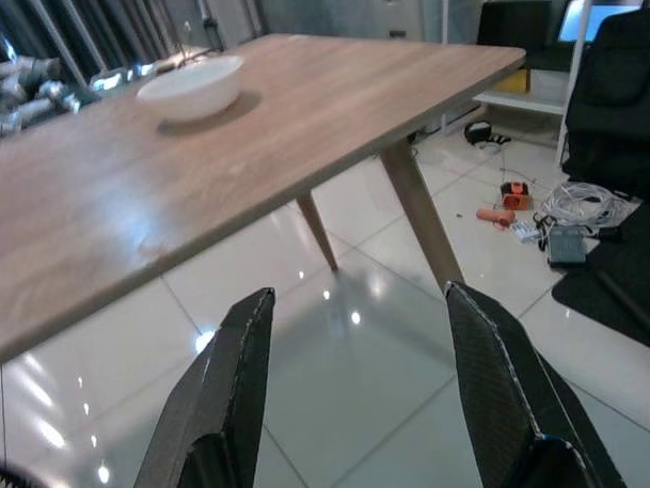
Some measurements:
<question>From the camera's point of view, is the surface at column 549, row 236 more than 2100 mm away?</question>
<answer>No</answer>
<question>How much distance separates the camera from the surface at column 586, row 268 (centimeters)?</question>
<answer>Roughly 112.5 cm</answer>
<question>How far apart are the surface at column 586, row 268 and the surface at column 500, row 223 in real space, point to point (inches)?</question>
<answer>Roughly 11.6 in</answer>
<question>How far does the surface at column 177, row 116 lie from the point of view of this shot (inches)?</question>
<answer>Roughly 22.1 in</answer>
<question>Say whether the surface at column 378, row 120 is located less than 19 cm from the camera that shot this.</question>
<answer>No</answer>
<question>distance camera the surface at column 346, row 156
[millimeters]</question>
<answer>Roughly 396 mm</answer>
